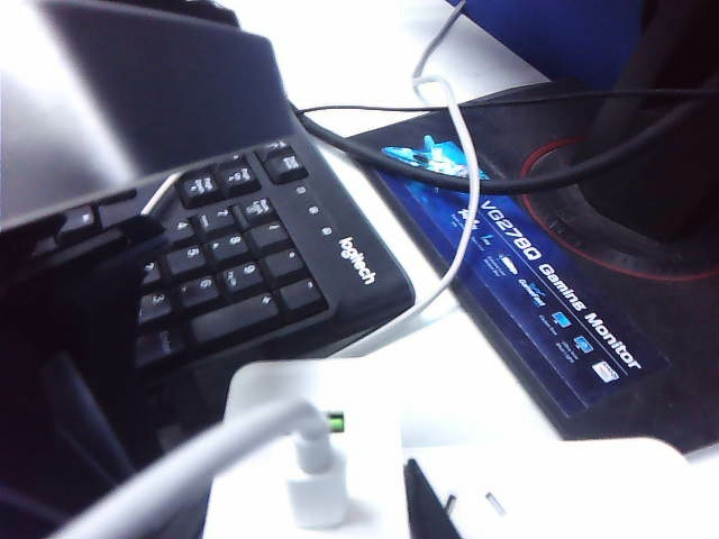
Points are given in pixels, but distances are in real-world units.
| est. distance the spot at column 24, row 74 to the spot at column 583, row 54 | 406 mm. |
| estimated depth of the spot at column 24, row 74 | 60 mm. |
| the spot at column 440, row 265 camera distance | 262 mm. |
| the spot at column 583, row 54 camera depth | 384 mm. |
| the spot at column 169, row 129 depth from viewpoint | 62 mm. |
| Euclidean the spot at column 169, row 129–the spot at column 464, row 411 | 181 mm. |
| depth of the spot at column 217, row 39 | 71 mm. |
| the spot at column 464, row 411 depth estimate | 213 mm. |
